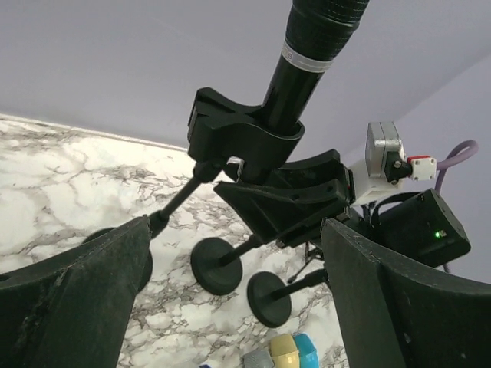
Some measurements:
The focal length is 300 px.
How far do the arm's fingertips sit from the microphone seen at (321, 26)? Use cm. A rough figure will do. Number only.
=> 13
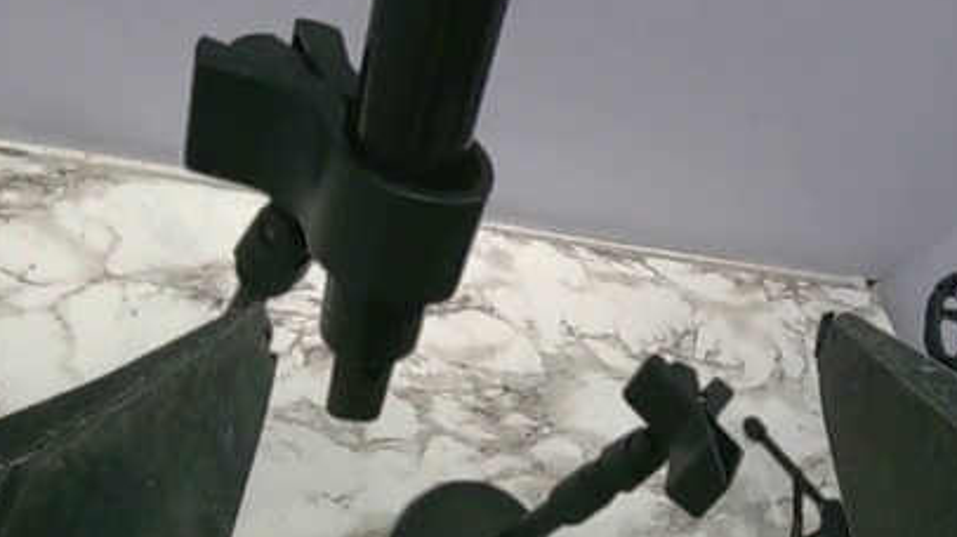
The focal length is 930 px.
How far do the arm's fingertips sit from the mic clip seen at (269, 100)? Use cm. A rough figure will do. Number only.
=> 15
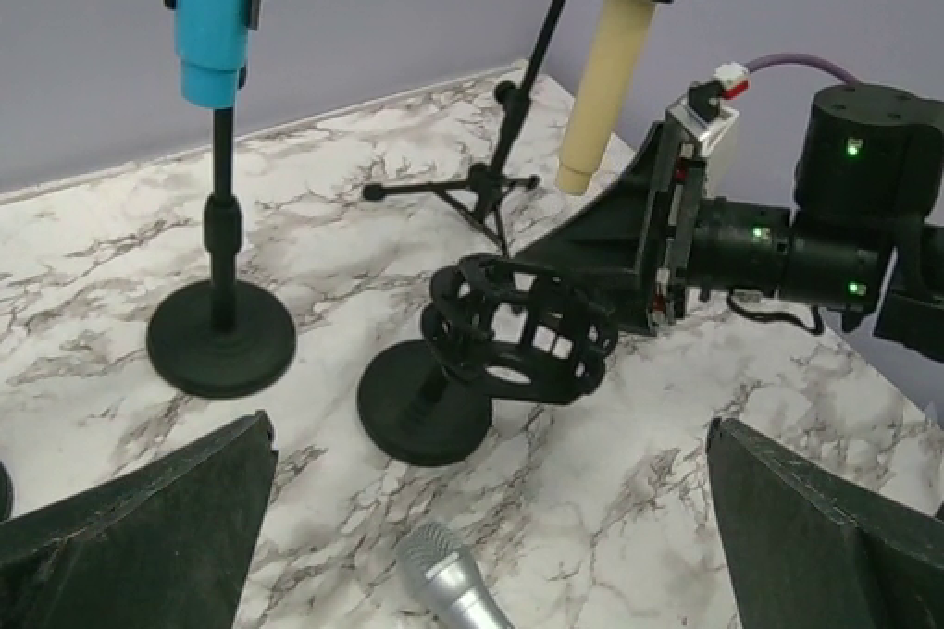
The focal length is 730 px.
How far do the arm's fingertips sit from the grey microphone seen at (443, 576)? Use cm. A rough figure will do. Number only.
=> 35
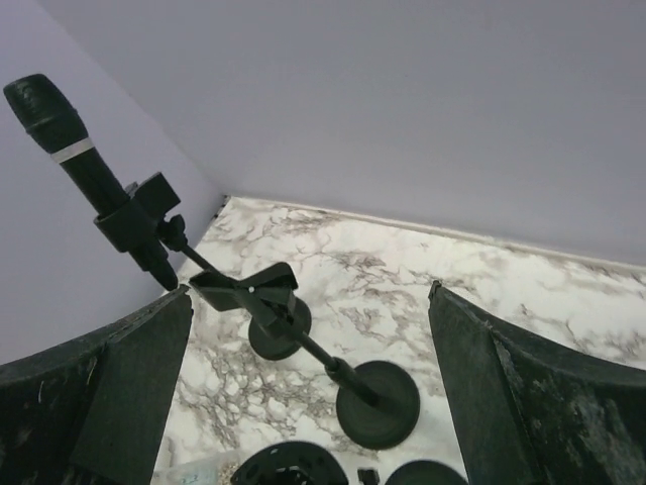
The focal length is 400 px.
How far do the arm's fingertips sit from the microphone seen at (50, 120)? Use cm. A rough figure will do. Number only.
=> 32
